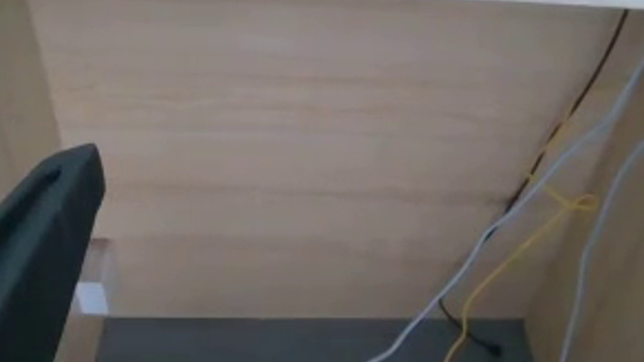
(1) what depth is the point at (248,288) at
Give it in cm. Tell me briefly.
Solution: The point at (248,288) sits 117.6cm from the camera.
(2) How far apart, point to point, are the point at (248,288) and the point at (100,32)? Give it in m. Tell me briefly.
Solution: The real-world distance between the point at (248,288) and the point at (100,32) is approximately 0.494m.
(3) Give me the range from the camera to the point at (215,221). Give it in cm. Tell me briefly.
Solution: In camera coordinates, the point at (215,221) has a depth of 106.6cm.
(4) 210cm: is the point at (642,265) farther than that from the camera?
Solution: No
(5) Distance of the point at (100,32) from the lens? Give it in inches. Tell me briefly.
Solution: From where the picture was taken, the point at (100,32) is about 33.1in away.
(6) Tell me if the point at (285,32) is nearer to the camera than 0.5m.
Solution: No
